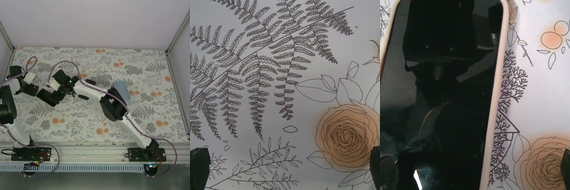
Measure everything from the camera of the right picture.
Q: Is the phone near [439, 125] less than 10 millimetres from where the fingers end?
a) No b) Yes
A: a) No
